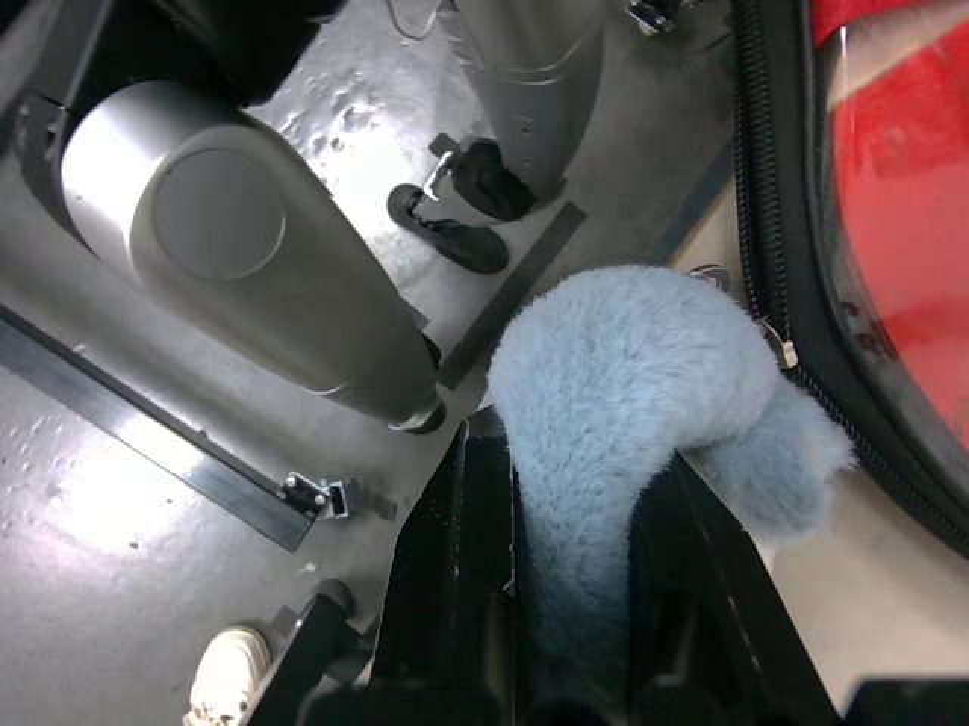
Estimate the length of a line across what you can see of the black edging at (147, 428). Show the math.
Real span ≈ 6.5 cm
Edge pixels: (133, 450), (160, 408)
Apparent span = √((160 − 133)² + (450 − 408)²) = 50 px
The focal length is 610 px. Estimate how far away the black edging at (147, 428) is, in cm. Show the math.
Depth = focal length × real span / apparent span = 610 × 6.5 / 50 = 79.3 cm
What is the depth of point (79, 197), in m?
0.22
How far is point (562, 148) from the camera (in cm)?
50.2
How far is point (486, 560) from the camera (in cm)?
6.3
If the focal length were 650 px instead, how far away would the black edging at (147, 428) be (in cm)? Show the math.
Depth = focal length × real span / apparent span = 650 × 6.5 / 50 = 84.5 cm
